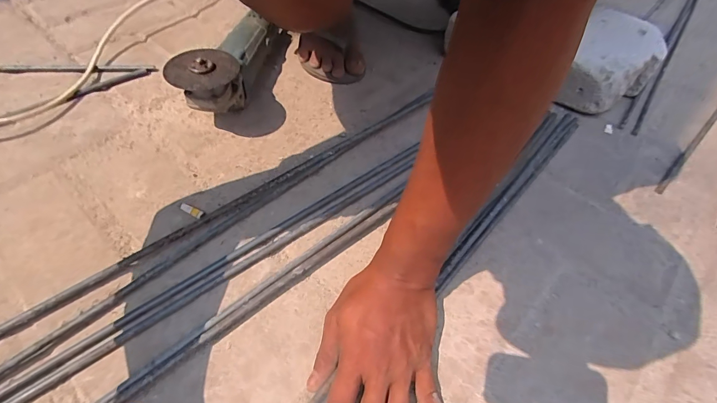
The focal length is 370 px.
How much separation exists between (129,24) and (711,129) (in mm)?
969

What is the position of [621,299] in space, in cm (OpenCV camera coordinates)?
(27.5, 10.2, 38.6)

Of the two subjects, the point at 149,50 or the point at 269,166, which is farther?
the point at 149,50

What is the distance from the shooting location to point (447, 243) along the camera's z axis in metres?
0.31

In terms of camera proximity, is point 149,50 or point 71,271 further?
point 149,50

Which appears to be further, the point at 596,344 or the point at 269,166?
the point at 269,166

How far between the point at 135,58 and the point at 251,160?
312 mm

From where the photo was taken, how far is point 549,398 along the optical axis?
0.33 m

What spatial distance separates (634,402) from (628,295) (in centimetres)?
10.7

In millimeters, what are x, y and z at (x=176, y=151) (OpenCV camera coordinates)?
(-237, -65, 482)

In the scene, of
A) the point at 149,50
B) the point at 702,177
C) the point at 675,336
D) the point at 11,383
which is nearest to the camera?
the point at 11,383

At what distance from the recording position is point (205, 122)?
20.26 inches

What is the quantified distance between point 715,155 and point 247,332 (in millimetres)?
663

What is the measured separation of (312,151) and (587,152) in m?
0.38

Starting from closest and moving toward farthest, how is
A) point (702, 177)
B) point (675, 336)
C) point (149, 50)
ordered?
point (675, 336), point (702, 177), point (149, 50)

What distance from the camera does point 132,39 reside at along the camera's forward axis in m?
0.64

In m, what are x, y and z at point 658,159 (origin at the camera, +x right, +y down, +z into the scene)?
(0.421, -0.059, 0.518)

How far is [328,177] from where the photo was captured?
0.47 meters

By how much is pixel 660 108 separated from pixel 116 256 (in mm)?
790

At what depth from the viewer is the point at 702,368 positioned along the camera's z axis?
346 millimetres

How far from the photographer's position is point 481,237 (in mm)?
410

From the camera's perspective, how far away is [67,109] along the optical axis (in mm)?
512

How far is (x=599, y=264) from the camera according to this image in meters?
0.41
